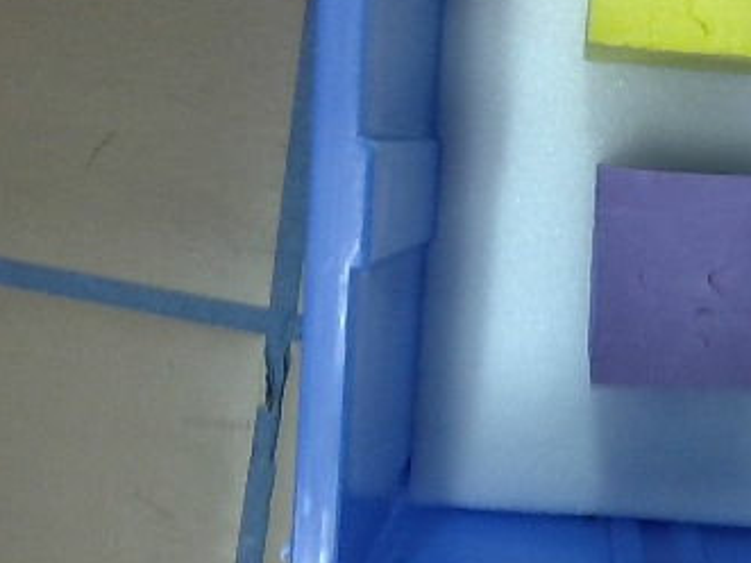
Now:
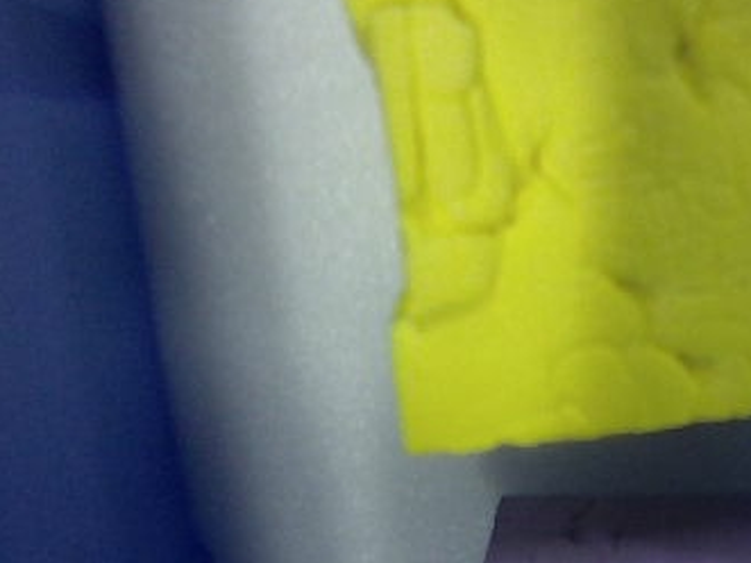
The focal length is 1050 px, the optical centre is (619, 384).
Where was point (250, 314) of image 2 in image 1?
[492, 23]
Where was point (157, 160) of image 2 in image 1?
out of view
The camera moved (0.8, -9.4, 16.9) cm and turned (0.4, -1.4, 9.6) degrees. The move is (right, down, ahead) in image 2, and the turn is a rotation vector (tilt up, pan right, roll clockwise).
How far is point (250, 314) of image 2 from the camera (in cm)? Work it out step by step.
In image 1: (492, 23)
Lens distortion: small
With the camera's turn undone = (492, 23) rotated by (-0.4, 1.4, -9.6) degrees = (461, 56)
Parallax in y = 56 - 314 = -258 px
Pixels from centre = 56 - 384 = -328 px
Depth = (focal length * move down - pixels from centre * move ahead) / parallax = (1050 * (-9.4) - (-328) * 16.9) / (-258) = (-9870 - (-5543.2)) / (-258) = -4326.8 / (-258) = 16.8 cm
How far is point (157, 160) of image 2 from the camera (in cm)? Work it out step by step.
In image 1: out of view, so can't triangulate
Depth ~ 16.0 cm
